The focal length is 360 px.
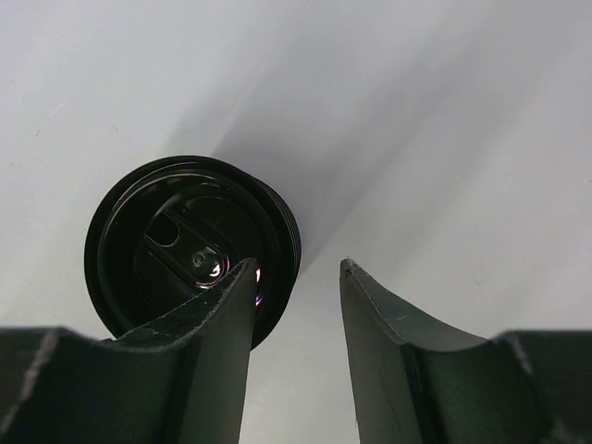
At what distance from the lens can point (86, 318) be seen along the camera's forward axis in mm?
243

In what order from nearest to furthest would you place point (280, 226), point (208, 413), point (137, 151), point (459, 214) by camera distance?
point (208, 413) < point (280, 226) < point (459, 214) < point (137, 151)

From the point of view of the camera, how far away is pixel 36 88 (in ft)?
0.79

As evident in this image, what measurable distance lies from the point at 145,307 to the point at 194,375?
112mm

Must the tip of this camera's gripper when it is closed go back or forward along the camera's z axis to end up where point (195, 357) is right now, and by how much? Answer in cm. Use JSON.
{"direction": "back", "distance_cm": 8.4}

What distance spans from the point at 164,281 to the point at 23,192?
0.509ft

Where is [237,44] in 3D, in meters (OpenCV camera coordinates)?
(-0.039, -0.112, 0.224)

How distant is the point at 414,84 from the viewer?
0.21 m

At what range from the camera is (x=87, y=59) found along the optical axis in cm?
23.5

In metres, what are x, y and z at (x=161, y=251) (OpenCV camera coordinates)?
(-0.064, 0.012, 0.168)

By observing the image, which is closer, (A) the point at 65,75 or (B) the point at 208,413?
(B) the point at 208,413

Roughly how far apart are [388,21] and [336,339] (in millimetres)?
194

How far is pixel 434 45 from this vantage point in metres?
0.21

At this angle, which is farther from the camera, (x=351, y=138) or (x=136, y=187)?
(x=351, y=138)

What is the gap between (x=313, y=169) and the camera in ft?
0.72

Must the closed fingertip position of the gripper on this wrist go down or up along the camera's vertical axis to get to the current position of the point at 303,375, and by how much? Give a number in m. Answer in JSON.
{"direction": "down", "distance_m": 0.078}

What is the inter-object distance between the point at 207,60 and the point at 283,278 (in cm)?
15.5

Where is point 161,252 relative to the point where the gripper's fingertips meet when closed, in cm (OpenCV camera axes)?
(-6.3, -0.4, 1.8)

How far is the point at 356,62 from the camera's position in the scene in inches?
8.50

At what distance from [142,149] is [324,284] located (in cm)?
14.5

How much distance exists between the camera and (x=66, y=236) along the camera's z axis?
24.2 cm

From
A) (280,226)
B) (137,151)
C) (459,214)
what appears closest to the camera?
(280,226)

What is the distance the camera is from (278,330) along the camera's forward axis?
0.745 ft

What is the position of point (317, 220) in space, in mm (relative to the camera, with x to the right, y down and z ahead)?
(11, -2, 222)

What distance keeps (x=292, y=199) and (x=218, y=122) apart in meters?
0.07

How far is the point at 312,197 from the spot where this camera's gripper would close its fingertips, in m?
0.08

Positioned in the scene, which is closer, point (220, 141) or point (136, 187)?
point (136, 187)
